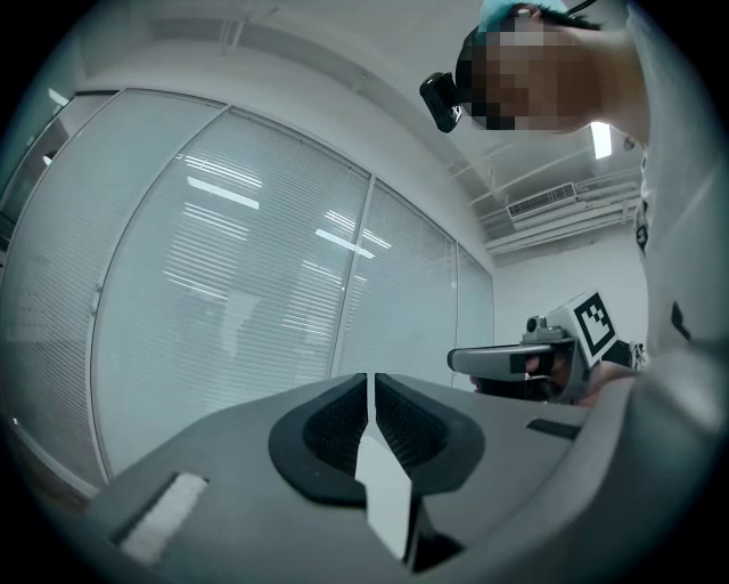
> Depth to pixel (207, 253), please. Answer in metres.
The z-distance from the camera to pixel (207, 253) is 0.53 metres.
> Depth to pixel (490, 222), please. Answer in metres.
The z-distance from the camera to pixel (490, 222) is 2.20 metres.
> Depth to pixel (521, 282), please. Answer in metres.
The z-distance from the camera to pixel (521, 282) is 1.91 metres.
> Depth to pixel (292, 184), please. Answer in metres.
The z-distance from the camera to pixel (292, 184) is 0.78 metres.
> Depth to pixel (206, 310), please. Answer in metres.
The z-distance from the camera to pixel (206, 310) is 0.51 metres.
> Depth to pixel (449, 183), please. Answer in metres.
The z-distance from the camera to pixel (449, 183) is 1.79 metres.
